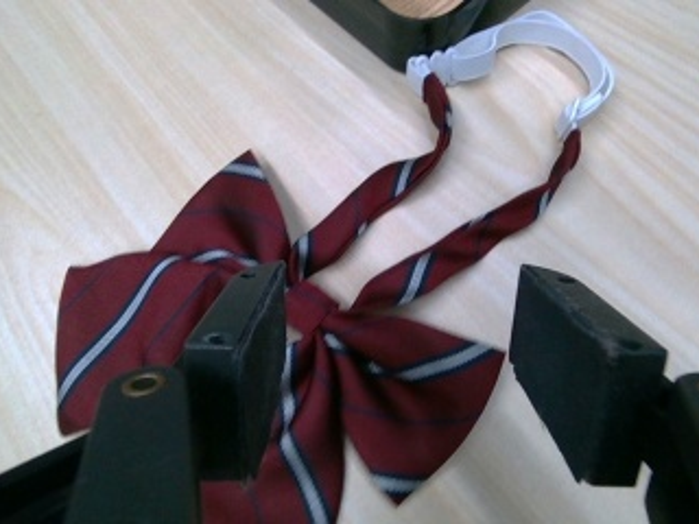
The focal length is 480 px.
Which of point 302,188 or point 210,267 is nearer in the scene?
point 210,267

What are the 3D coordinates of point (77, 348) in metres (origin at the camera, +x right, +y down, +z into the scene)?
(-0.094, 0.030, 0.164)

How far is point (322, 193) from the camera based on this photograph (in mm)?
186

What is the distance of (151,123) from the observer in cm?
20.3

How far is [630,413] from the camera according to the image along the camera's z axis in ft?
0.232

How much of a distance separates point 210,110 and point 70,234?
0.250 feet

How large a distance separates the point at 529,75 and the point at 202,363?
18.3 cm

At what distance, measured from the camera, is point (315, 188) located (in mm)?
186

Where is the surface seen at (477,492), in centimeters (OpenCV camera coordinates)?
(4.0, 7.2, 14.8)

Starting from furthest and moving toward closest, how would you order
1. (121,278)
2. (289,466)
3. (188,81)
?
(188,81)
(121,278)
(289,466)

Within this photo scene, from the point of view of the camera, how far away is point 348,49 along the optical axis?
0.207 metres

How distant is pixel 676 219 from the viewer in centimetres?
17.0

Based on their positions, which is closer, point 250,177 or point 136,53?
point 250,177

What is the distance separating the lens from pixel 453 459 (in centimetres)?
15.1

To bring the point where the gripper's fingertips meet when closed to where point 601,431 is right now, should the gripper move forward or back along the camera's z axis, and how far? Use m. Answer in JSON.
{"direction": "back", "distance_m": 0.040}

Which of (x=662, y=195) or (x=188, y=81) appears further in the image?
(x=188, y=81)

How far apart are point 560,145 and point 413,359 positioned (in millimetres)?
105

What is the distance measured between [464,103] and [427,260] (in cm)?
7.3

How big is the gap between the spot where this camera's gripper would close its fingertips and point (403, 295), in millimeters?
50

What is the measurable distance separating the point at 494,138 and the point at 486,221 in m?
0.040

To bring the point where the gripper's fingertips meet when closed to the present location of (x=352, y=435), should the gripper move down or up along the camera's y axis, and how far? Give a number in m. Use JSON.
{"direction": "down", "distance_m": 0.048}

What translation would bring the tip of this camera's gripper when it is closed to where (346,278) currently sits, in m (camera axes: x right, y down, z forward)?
(-0.011, -0.001, 0.062)

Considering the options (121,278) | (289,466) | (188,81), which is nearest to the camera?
(289,466)

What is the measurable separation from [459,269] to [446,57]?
85 mm

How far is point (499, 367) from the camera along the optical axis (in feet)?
0.493

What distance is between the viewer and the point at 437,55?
0.185 metres

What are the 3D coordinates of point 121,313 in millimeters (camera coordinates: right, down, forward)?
(-81, 18, 168)
